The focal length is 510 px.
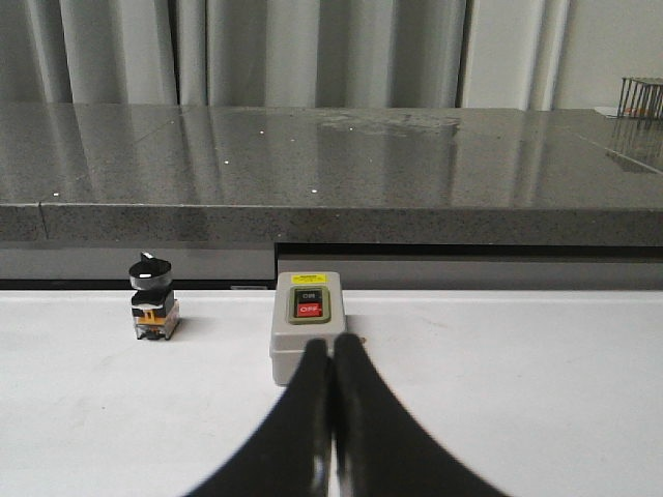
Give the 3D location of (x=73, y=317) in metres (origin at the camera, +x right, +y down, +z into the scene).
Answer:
(-0.241, 0.076, 0.486)

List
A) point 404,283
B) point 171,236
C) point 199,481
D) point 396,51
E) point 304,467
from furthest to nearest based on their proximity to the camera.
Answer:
point 396,51 > point 404,283 > point 171,236 > point 199,481 > point 304,467

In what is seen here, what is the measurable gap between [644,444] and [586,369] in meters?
0.08

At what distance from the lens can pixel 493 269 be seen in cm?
54.5

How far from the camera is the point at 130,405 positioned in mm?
378

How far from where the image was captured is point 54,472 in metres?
0.32

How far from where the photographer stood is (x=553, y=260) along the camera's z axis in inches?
21.20

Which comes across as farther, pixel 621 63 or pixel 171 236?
pixel 621 63

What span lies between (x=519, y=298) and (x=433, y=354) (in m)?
0.14

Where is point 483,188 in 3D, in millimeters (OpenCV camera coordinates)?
(170, -52, 559)

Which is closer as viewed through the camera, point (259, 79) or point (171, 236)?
point (171, 236)

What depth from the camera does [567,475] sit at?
0.33 meters

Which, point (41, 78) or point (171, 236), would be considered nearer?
point (171, 236)

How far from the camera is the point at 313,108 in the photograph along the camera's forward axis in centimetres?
104.1

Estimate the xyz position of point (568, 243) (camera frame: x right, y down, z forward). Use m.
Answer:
(0.240, 0.007, 0.513)

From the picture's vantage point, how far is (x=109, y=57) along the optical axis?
102.1 centimetres

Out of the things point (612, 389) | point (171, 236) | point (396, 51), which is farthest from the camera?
point (396, 51)

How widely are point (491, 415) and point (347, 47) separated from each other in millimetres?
852

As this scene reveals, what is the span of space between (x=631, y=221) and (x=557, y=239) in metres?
0.07

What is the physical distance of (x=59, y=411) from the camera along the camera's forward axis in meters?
0.37

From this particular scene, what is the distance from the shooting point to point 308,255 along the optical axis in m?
0.54

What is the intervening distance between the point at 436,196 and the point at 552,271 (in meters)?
0.15

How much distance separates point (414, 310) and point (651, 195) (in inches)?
11.12
